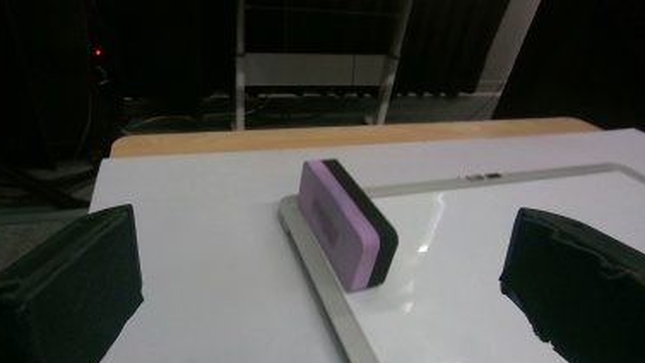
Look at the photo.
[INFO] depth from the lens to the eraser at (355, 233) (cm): 24
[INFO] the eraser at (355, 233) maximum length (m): 0.11
